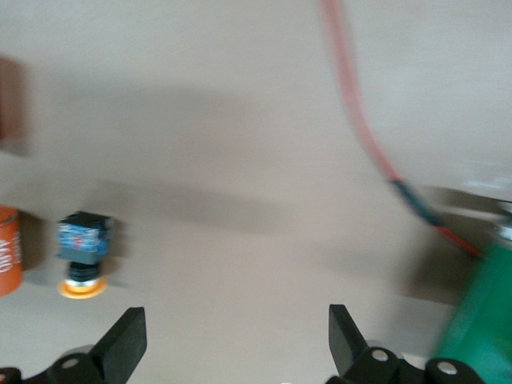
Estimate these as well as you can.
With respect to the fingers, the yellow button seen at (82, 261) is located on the left.
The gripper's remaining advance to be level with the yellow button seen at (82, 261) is 4.9 inches.
